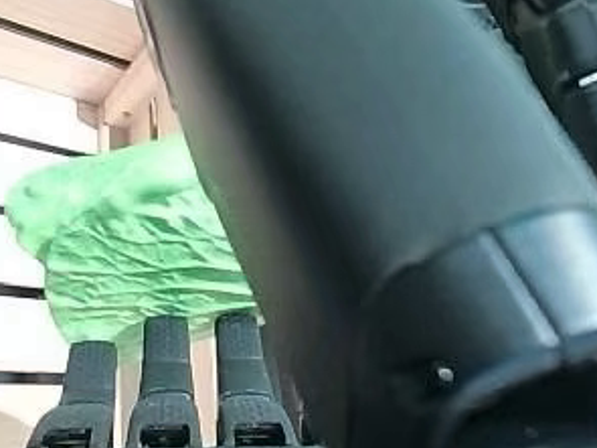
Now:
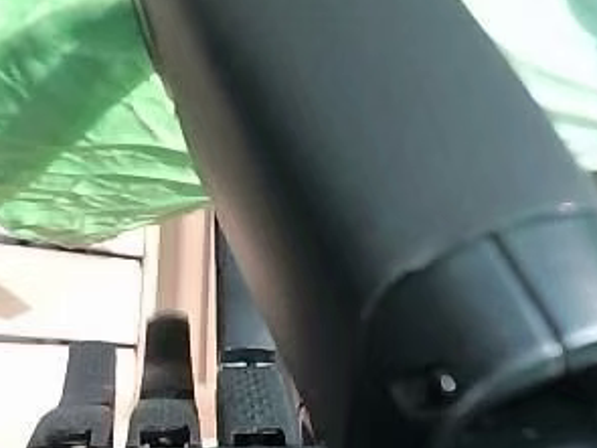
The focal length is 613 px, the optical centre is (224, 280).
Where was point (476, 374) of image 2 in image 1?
on the gripper
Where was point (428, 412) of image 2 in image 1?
on the gripper
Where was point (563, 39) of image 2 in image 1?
hidden
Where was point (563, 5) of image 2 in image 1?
hidden
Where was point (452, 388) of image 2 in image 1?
on the gripper
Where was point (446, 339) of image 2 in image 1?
on the gripper
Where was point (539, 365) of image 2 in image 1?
on the gripper
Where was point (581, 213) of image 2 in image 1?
on the gripper
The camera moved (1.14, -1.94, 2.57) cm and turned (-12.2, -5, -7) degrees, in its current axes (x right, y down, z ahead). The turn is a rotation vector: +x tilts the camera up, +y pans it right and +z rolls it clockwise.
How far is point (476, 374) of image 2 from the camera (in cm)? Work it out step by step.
Same point in image 1: it moves with the camera, so can't triangulate
Depth by eye ≈ 5.1 cm
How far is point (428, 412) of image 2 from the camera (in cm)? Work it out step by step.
Same point in image 1: it moves with the camera, so can't triangulate
Depth by eye ≈ 5.4 cm
